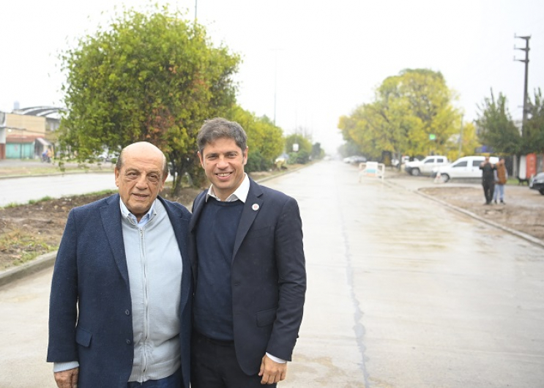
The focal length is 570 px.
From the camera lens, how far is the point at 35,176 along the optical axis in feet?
103

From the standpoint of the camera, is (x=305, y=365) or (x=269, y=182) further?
(x=269, y=182)

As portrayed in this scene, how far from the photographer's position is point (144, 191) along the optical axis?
270 cm

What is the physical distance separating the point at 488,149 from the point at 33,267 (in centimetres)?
4353

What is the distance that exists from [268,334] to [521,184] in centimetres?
3749

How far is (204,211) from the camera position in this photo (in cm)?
285

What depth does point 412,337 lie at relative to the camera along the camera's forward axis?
5832 millimetres

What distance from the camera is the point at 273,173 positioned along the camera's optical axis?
150 ft

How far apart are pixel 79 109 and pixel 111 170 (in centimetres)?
3187

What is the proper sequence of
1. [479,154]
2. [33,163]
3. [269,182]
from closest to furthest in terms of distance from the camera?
[269,182] < [33,163] < [479,154]

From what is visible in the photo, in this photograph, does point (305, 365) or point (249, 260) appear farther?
point (305, 365)

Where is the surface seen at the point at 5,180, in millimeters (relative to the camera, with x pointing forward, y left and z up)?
(27453, 12737, 647)

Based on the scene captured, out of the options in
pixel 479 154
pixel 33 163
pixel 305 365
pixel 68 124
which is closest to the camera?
pixel 305 365

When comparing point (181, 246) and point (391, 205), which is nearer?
point (181, 246)

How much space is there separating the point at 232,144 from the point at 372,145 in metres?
73.1

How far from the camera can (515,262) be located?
34.4 ft

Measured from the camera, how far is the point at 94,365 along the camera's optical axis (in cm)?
260

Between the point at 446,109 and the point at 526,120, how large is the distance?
53.0 ft

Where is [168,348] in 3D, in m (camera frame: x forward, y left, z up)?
(2.73, 0.49, -0.74)

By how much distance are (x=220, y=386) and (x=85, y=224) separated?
1.02 metres

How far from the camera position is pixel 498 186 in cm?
2238

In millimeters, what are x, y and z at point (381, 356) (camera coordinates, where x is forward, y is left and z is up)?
(5277, -1002, -1490)

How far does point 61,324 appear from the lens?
259 cm
